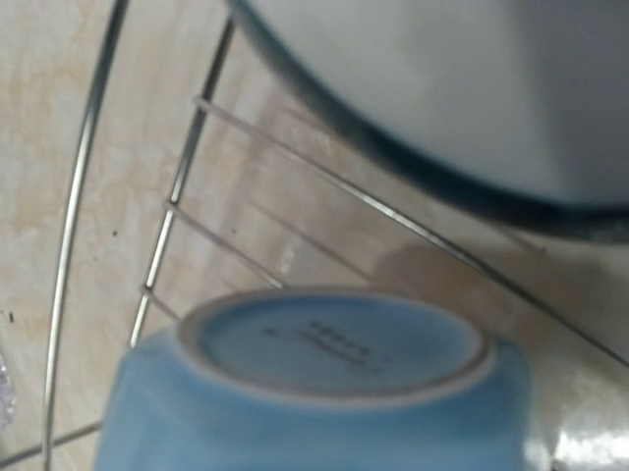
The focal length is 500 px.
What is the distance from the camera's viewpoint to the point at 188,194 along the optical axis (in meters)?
0.16

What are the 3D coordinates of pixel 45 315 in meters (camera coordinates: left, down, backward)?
(0.128, 0.039, -0.226)

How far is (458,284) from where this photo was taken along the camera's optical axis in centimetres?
12.4

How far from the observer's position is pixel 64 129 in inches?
7.45

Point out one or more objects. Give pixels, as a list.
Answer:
- bowl (462, 109)

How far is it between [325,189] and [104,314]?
11.9 centimetres

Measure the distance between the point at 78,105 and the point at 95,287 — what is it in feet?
0.24

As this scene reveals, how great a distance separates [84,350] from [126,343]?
0.03 meters

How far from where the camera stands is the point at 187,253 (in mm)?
168

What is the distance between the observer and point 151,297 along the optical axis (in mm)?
177

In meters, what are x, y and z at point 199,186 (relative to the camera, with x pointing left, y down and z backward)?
(0.036, -0.016, -0.159)

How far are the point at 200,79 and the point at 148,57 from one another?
2.5 cm

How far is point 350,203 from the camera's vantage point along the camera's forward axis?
0.440ft

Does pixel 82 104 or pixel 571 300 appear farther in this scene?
pixel 82 104

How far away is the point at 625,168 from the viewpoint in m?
0.10

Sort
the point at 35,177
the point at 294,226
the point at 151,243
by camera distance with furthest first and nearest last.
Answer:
the point at 35,177 > the point at 151,243 > the point at 294,226

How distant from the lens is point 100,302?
7.85 inches

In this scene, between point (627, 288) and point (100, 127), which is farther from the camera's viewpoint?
point (100, 127)
